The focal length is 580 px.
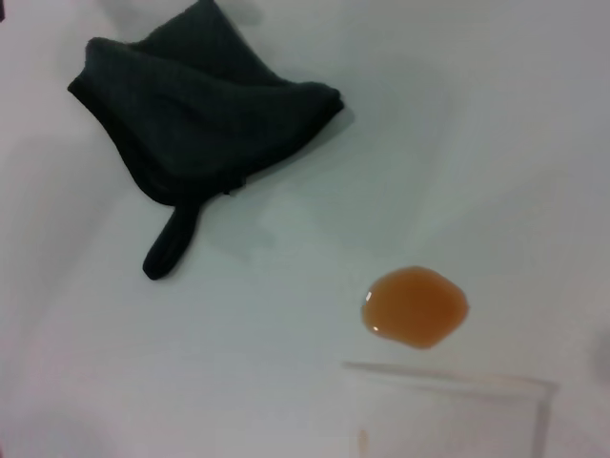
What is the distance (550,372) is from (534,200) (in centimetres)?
7.7

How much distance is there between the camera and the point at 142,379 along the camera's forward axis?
284 millimetres

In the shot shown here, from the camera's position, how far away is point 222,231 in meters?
0.298

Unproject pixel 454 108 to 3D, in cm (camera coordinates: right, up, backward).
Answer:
(7.1, 6.1, -29.0)

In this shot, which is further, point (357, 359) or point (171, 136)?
point (171, 136)

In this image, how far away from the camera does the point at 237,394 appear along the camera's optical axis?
0.891ft

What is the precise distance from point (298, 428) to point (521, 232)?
0.444 ft

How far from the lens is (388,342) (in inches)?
10.41

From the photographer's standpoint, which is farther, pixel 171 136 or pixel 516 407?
pixel 171 136

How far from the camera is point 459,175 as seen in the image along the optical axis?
0.919ft

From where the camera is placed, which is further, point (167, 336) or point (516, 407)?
point (167, 336)

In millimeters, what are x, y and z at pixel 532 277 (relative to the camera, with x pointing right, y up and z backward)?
(99, -21, -260)

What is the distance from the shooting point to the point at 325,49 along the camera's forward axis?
0.314m

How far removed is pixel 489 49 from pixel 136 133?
19.0cm

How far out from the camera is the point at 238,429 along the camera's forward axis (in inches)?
10.51

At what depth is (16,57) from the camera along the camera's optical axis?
35.8 centimetres

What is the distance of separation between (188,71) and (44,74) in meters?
0.107

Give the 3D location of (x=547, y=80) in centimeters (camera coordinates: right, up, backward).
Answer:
(11.5, 7.3, -28.4)

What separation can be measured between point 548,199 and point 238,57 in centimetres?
17.2

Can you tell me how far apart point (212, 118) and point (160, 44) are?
0.057 metres

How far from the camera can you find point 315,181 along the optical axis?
294 millimetres
